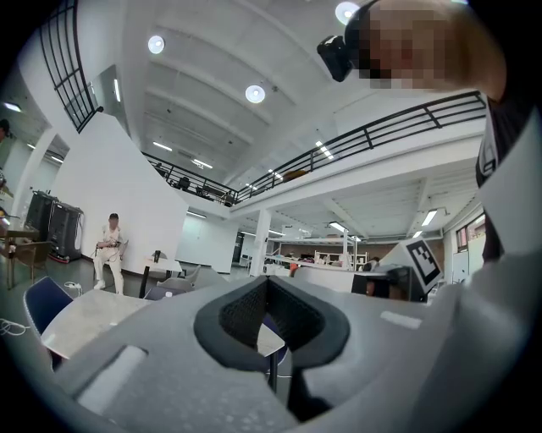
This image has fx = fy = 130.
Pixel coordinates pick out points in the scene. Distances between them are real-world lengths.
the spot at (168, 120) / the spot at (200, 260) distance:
6.80 m.
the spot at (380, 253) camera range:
4.81 m.
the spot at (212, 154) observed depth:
6.52 m.
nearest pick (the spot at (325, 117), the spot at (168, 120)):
The spot at (325, 117).
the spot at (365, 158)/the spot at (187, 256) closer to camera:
The spot at (365, 158).
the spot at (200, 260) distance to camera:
5.23 m.
